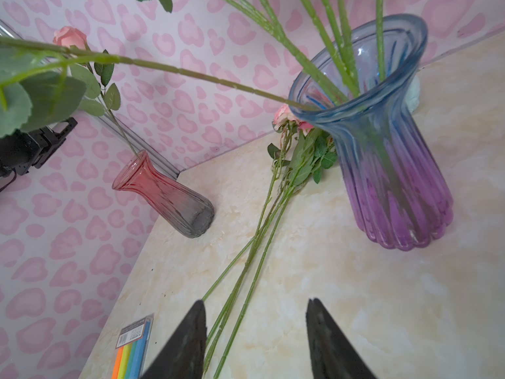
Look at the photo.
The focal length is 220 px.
If this photo were printed across a two-page spread, which page would the purple-blue vase located at [399, 196] be on, right or left?
=> right
Which gripper side, left or right, should face the purple-blue vase located at [399, 196] for a sideways push, as the camera sees it?
=> right
